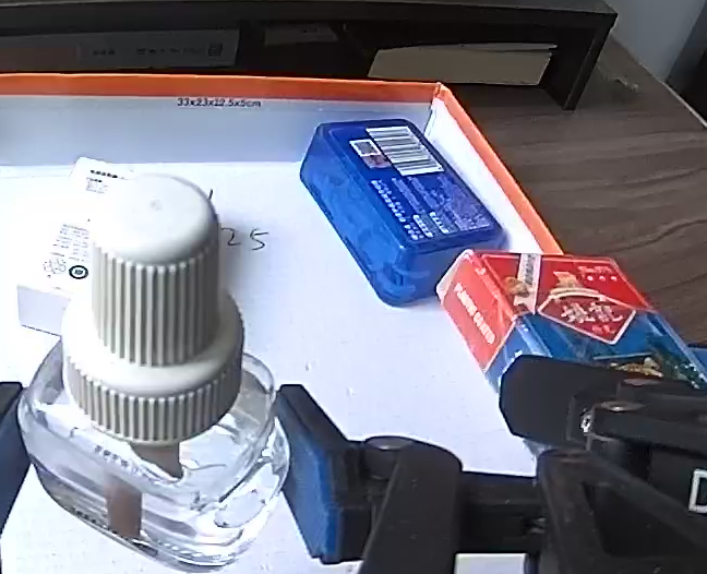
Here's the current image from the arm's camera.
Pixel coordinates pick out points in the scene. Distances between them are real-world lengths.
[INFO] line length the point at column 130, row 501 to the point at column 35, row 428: 1.9 cm.
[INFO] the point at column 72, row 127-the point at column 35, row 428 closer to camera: The point at column 35, row 428.
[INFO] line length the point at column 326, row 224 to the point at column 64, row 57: 16.7 cm.
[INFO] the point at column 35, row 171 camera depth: 34.6 cm.
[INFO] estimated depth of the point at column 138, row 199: 9.9 cm.
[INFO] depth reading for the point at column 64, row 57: 39.9 cm.
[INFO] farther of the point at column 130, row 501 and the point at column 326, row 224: The point at column 326, row 224.
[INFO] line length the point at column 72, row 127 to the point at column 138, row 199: 26.9 cm.
